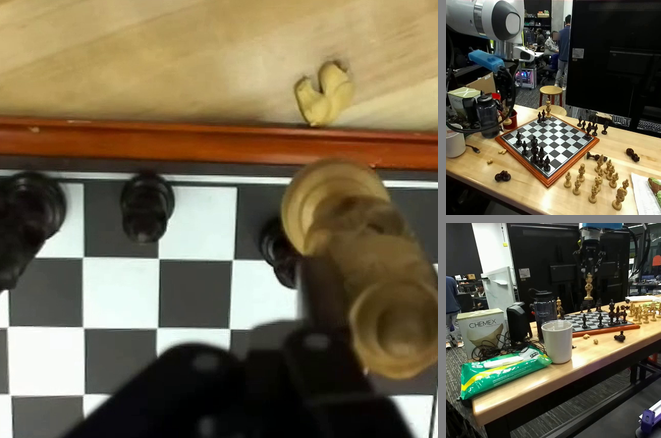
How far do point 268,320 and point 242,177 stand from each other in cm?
8.0

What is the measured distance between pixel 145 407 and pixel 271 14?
31.8 cm

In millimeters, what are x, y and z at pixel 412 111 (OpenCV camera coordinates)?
(107, -59, 407)

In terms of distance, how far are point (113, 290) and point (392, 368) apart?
0.264 meters

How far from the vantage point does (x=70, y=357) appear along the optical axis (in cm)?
40.7

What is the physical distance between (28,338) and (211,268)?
104mm

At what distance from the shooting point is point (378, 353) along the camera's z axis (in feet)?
0.495

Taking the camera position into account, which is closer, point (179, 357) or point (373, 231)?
point (179, 357)

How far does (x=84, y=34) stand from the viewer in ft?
1.286

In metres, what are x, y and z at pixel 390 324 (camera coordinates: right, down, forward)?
(0.035, 0.022, 0.150)

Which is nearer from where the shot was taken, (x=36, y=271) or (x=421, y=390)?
(x=36, y=271)

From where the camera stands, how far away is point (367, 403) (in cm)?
10.0

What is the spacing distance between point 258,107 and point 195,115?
0.112 ft

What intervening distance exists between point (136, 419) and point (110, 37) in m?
0.317

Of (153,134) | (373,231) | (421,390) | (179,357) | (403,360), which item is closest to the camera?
(179,357)

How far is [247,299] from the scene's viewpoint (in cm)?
40.4

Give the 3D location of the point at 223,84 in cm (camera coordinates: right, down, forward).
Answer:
(0.3, -7.2, 40.0)

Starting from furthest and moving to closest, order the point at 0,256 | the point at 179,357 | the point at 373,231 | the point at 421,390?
the point at 421,390
the point at 0,256
the point at 373,231
the point at 179,357

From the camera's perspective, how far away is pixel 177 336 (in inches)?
16.01

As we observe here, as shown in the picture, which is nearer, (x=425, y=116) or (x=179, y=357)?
(x=179, y=357)

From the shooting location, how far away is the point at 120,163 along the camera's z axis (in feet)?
1.274

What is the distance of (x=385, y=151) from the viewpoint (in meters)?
0.396

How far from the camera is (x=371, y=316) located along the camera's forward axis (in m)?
0.151
